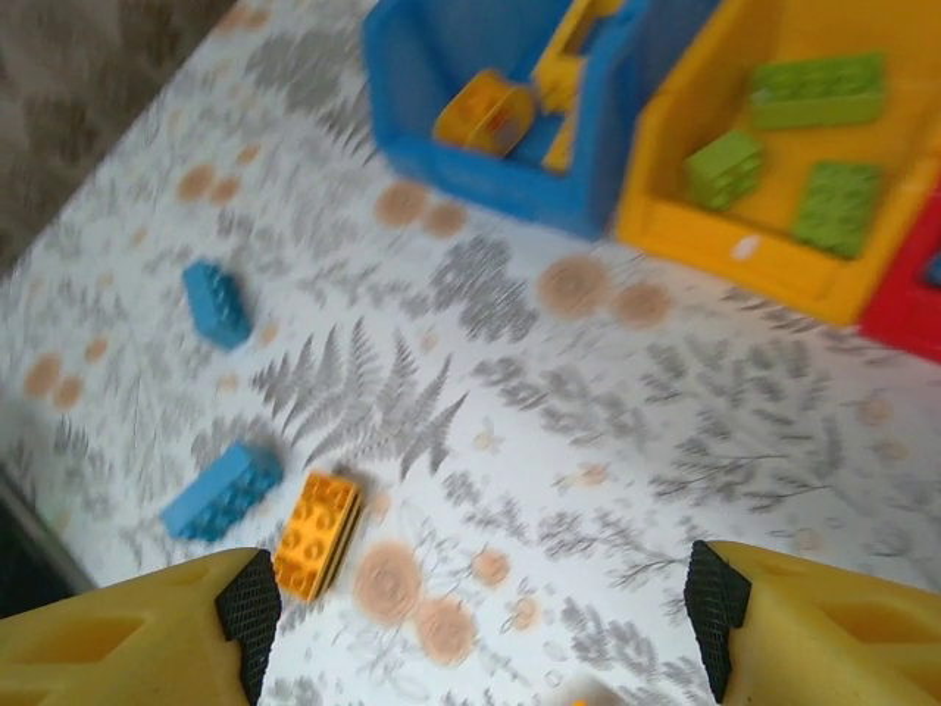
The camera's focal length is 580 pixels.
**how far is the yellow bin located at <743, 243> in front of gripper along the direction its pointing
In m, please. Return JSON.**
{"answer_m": 0.195}

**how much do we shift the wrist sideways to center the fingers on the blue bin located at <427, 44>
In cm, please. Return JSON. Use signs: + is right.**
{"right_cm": -2.7}

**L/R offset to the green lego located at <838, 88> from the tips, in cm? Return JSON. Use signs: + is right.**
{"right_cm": 19.8}

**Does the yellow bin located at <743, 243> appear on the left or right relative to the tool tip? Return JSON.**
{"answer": "right"}

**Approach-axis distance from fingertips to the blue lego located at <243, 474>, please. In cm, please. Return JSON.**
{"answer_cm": 19.8}

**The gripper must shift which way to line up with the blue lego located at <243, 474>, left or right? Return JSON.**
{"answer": "left"}

